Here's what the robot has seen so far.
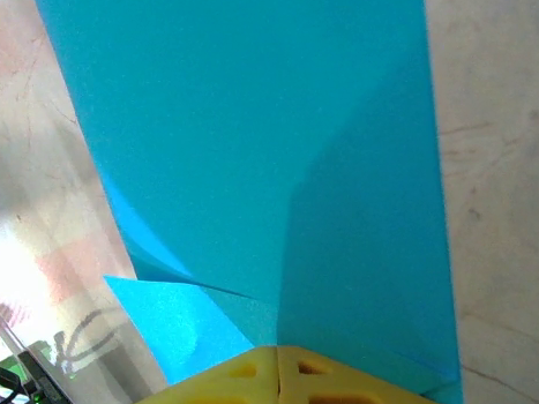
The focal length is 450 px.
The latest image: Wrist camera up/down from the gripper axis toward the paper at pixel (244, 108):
Up
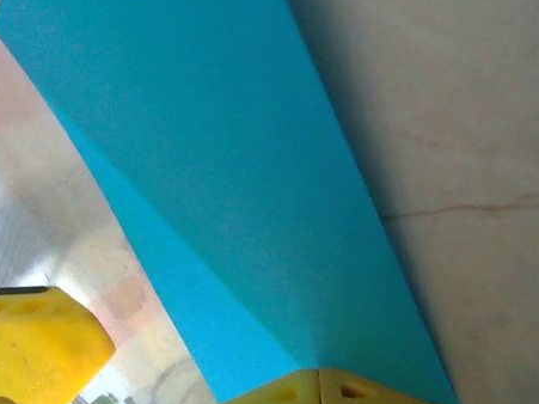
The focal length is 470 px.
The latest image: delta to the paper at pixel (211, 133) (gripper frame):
Left: 17 millimeters, up: 52 millimeters, forward: 4 millimeters
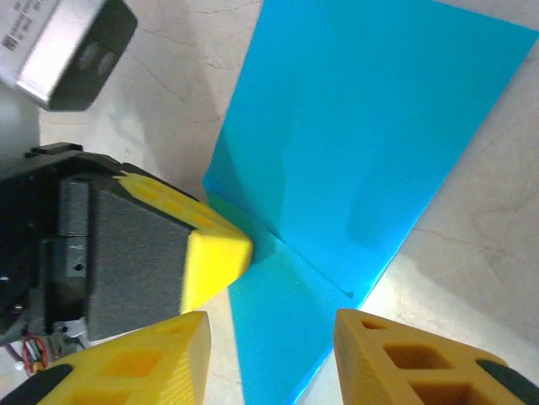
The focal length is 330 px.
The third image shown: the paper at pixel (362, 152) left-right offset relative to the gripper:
Right: 32 millimeters
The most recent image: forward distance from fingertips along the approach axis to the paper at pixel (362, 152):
44 millimeters
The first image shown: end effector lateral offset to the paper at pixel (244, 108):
Left: 6 millimeters
